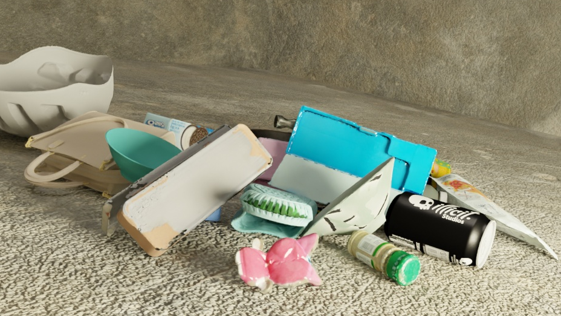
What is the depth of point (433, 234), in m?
0.766
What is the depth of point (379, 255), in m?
0.703
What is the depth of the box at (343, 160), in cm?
93.1
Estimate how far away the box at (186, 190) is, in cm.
71.8
